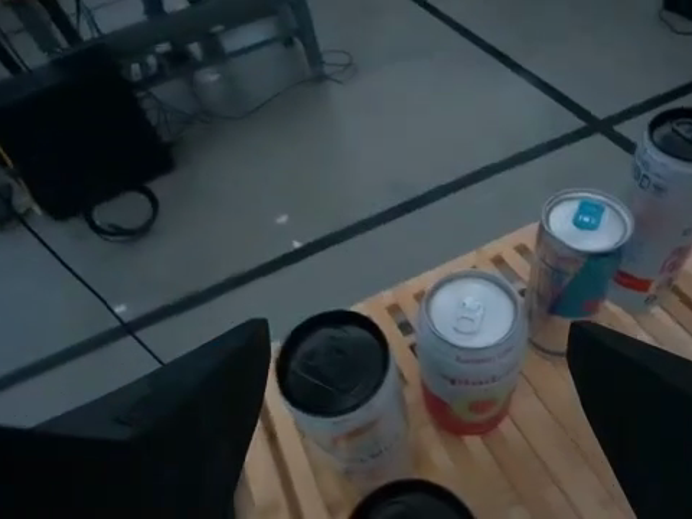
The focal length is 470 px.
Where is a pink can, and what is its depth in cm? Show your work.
Position in the image: (470, 346)
Edge pixels: (415, 349), (523, 355)
Span in pixels = sqrt((523 - 415)^2 + (355 - 349)^2) = 108 px
Real span ≈ 6.0 cm
Depth = focal length * real span / span in pixels = 470 * 6.0 / 108 = 26.1 cm
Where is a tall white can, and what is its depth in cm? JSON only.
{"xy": [678, 188], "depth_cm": 27.3}
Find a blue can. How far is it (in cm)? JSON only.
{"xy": [584, 267], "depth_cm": 26.8}
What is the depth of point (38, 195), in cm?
188.6
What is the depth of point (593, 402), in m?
0.097
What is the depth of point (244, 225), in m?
1.894
